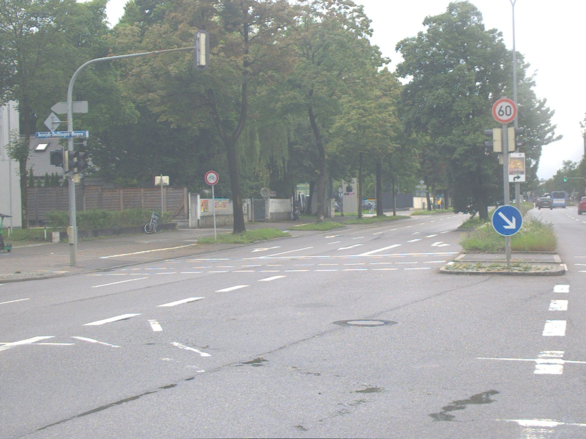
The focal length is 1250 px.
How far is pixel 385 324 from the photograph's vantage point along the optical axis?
594 inches

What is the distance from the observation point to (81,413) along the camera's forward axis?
9080 millimetres

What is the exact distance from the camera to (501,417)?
877cm

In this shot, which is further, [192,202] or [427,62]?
[192,202]

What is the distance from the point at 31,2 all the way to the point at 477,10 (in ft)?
72.2

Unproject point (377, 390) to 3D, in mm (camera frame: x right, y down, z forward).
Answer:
(687, 1383, 10211)

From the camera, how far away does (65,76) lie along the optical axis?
53147mm

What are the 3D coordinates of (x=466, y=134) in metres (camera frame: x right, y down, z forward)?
(8.32, -4.08, 60.19)

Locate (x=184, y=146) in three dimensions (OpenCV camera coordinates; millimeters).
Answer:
(-6121, -4084, 70613)

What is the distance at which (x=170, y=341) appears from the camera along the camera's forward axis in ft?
46.0

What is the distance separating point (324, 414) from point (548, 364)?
3.27 metres

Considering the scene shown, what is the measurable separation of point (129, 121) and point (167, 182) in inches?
191

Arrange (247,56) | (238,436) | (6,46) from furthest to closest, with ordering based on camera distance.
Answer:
(247,56) > (6,46) > (238,436)

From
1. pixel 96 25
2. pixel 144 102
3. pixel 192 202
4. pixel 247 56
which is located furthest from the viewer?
pixel 192 202

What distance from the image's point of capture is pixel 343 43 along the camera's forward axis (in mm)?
71002

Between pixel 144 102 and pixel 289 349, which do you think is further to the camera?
pixel 144 102

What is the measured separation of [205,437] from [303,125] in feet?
232

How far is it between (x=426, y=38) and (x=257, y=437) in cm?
5567

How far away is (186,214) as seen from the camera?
6974cm

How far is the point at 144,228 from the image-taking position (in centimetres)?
5844

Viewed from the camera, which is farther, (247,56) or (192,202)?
(192,202)

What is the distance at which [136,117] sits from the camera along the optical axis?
6147 centimetres

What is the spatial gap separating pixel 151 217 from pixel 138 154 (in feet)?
33.5
